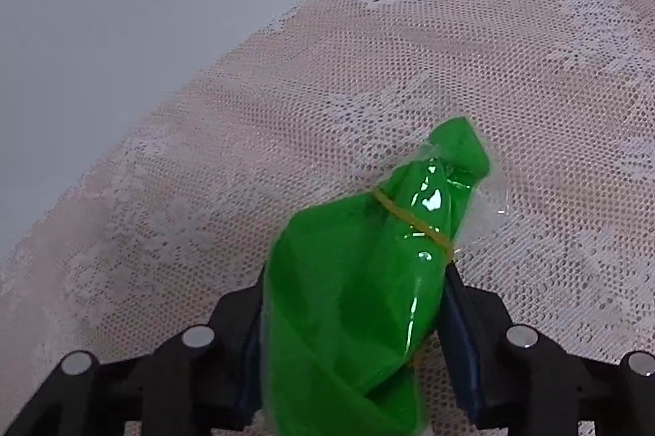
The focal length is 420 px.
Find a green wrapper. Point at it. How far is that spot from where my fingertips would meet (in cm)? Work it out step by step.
Where the fingertips would meet: at (355, 270), depth: about 13.1 cm
Green wrapper: at (365, 283), depth: about 9.5 cm
Forward = object depth - fingertip depth = 9.5 - 13.1 = -3.6 cm
Right of the fingertips: about 0.2 cm
Down from the fingertips: about -0.6 cm
Total distance = sqrt(forward^2 + right^2 + down^2) = sqrt((-3.6)^2 + 0.2^2 + (-0.6)^2) = 3.7 cm
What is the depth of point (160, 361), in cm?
6.7
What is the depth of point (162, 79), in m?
0.182
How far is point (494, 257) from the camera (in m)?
0.126
